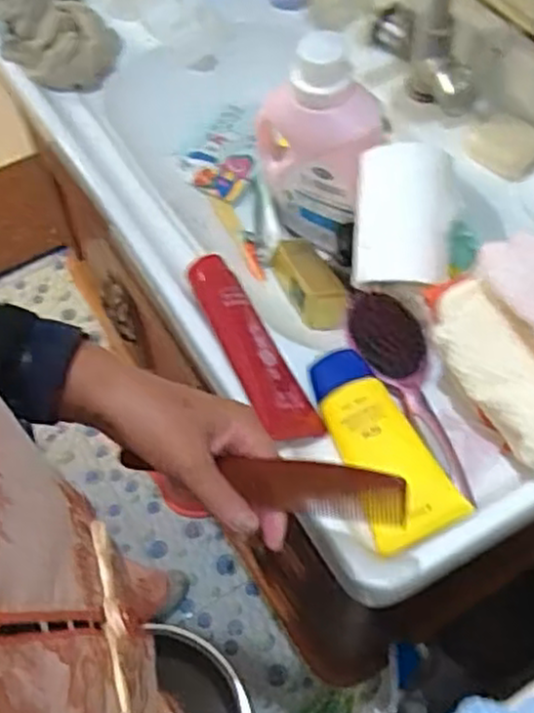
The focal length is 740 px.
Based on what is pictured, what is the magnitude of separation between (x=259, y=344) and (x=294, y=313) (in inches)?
7.31

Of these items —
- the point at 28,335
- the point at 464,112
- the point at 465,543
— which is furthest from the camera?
the point at 464,112

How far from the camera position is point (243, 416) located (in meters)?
0.479

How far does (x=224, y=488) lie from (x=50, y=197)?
60.95 inches

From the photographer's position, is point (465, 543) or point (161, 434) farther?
point (465, 543)

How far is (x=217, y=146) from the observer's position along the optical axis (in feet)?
3.210

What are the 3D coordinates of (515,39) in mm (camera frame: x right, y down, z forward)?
(251, -320, 769)

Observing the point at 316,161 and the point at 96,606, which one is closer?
the point at 96,606

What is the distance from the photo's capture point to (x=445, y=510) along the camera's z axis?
0.558m

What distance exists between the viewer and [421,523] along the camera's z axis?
1.832 ft

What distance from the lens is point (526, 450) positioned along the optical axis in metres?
0.550

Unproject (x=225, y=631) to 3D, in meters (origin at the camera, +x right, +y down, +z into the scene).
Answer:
(-0.075, 0.487, 1.307)

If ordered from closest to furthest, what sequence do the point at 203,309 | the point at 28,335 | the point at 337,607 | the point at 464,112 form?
the point at 28,335
the point at 203,309
the point at 464,112
the point at 337,607

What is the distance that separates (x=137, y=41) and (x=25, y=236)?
1.041 m

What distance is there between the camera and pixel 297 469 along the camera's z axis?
458mm

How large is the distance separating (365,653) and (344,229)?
0.533 meters

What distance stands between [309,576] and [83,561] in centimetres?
72.7

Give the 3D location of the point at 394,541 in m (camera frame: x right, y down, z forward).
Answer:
(0.095, 0.138, 0.556)

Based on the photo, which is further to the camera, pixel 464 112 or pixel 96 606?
pixel 464 112

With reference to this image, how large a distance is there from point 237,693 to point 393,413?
0.866 metres

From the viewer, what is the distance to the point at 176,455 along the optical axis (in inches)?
17.59

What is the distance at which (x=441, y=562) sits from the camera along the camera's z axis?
1.777ft

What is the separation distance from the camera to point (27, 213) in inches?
74.08
